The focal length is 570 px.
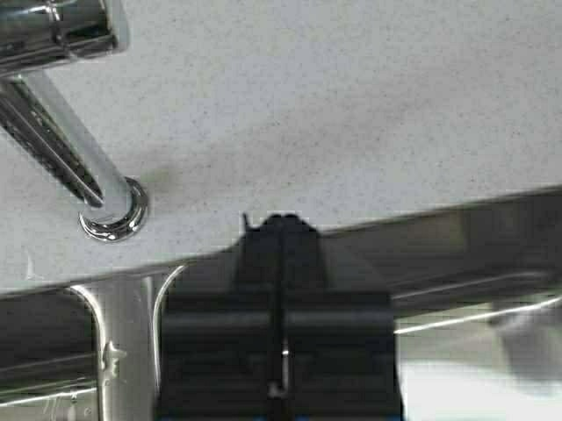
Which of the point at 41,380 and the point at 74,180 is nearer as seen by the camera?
the point at 74,180

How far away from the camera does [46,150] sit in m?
0.326

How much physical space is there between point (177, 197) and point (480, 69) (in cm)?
25.8

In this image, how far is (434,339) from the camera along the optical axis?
54.1 centimetres

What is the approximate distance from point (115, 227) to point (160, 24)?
7.83 inches

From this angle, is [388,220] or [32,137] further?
[388,220]

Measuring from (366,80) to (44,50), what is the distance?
0.262 m

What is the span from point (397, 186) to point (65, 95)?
0.928ft

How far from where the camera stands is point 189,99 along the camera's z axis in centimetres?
46.1

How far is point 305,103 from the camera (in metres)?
0.450

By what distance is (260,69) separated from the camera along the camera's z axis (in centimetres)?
46.9

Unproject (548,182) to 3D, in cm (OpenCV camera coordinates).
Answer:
(17.4, -0.9, 40.4)

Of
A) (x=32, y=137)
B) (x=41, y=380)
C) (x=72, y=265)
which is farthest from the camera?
(x=41, y=380)

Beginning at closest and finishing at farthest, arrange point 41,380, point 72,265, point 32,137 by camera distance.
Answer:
point 32,137, point 72,265, point 41,380

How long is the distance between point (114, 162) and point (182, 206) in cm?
7.2

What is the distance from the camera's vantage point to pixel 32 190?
428 mm

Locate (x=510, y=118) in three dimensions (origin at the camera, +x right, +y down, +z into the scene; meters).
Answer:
(0.157, -0.058, 0.431)

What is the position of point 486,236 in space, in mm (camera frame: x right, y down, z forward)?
(145, 33, 452)

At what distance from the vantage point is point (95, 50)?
0.850 ft

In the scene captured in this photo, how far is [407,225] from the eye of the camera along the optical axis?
0.417 metres

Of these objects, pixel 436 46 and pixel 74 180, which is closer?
pixel 74 180

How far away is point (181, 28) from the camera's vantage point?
49.6cm

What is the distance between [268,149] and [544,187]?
204mm
